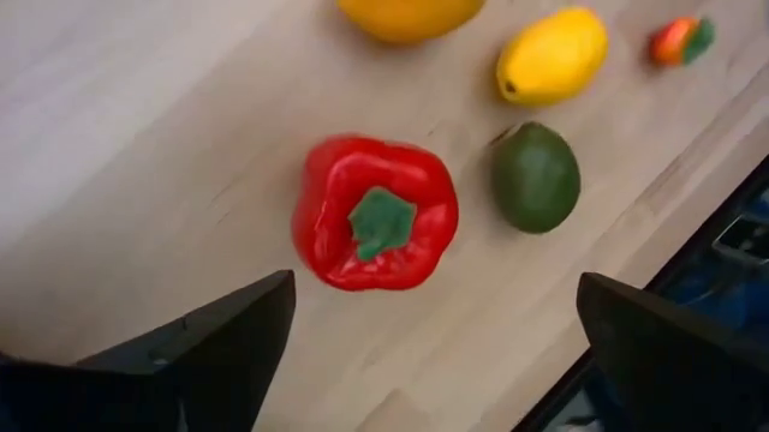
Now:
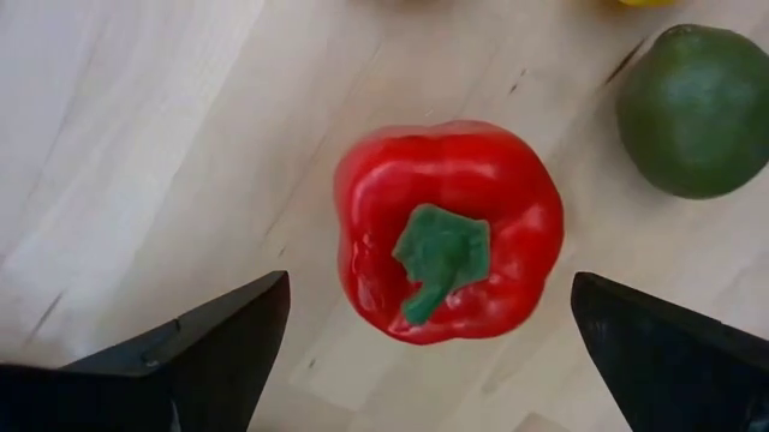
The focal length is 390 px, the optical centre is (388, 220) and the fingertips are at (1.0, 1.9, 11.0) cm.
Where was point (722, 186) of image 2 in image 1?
[544, 227]
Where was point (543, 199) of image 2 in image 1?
[449, 202]
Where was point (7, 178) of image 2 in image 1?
out of view
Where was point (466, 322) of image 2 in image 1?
[386, 276]
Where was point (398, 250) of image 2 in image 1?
[352, 215]
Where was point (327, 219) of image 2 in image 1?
[271, 197]
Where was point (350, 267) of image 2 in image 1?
[312, 223]
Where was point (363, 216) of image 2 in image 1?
[333, 187]
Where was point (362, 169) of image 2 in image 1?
[338, 154]
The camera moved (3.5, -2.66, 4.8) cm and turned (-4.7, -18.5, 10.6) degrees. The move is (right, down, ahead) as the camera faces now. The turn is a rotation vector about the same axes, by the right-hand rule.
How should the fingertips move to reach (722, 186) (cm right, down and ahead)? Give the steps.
Match in image 1: (544, 227)
Lens distortion: small
Without the rotation = (544, 227) rotated by (4.7, 18.5, -10.6) degrees = (714, 144)
Parallax in y = 144 - 186 = -42 px
Pixels from centre = 144 - 220 = -76 px
Depth = (focal length * move down - pixels from centre * move ahead) / parallax = (390 * (-2.66) - (-76) * 4.8) / (-42) = (-1037.4 - (-364.8)) / (-42) = -672.6 / (-42) = 16.0 cm
Right of the camera ≈ 13.9 cm
Down from the camera ≈ -1.4 cm
Offset = (right, down, depth) - fingertips = (13.9, -1.4, 16.0) - (1.0, 1.9, 11.0) = (12.9, -3.3, 5.0) cm
Would the fingertips close on that exact spot? no
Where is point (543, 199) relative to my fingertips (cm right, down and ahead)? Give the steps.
Match in image 1: (449, 202)
Lens distortion: small
Without the rotation = (449, 202) rotated by (4.7, 18.5, -10.6) degrees = (582, 141)
Parallax in y = 141 - 199 = -58 px
Pixels from centre = 141 - 220 = -79 px
Depth = (focal length * move down - pixels from centre * move ahead) / parallax = (390 * (-2.66) - (-79) * 4.8) / (-58) = (-1037.4 - (-379.2)) / (-58) = -658.2 / (-58) = 11.3 cm
Right of the camera = (x - centre x) * depth / focal length = (543 - 388) * 11.3 / 390 = 4.5 cm
Down from the camera = (y - centre y) * depth / focal length = (199 - 220) * 11.3 / 390 = -0.6 cm
Offset = (right, down, depth) - fingertips = (4.5, -0.6, 11.3) - (1.0, 1.9, 11.0) = (3.5, -2.5, 0.3) cm
Would the fingertips close on that exact spot? no
